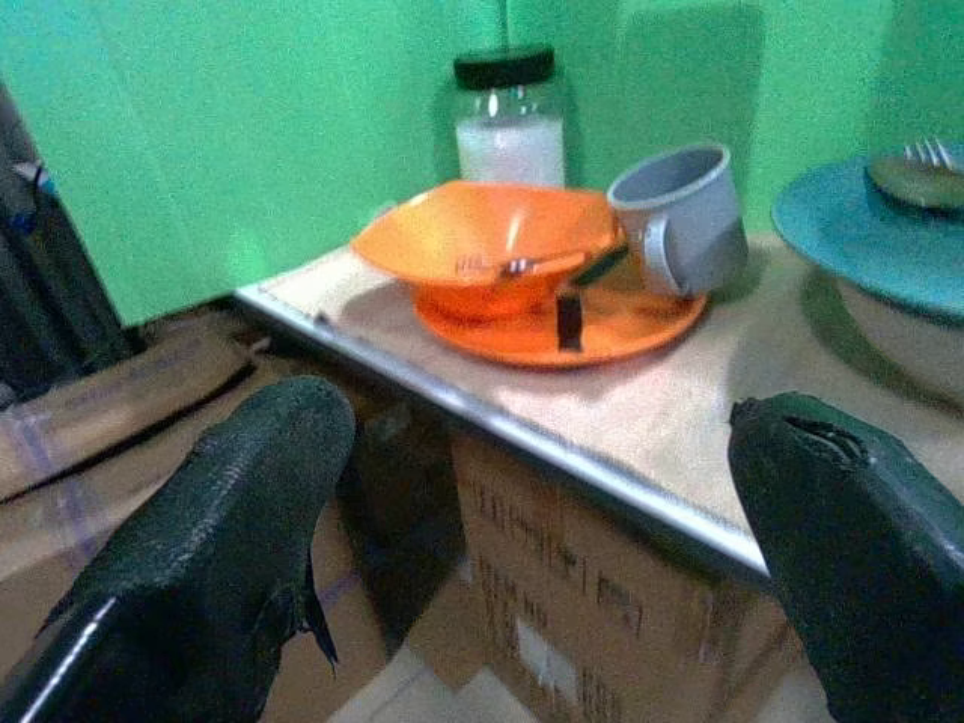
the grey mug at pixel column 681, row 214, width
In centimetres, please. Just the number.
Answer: 7.3
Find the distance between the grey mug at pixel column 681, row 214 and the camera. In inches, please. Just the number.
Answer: 14.2
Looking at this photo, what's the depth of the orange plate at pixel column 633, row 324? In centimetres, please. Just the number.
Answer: 38.8
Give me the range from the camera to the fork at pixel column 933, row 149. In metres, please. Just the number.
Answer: 0.353
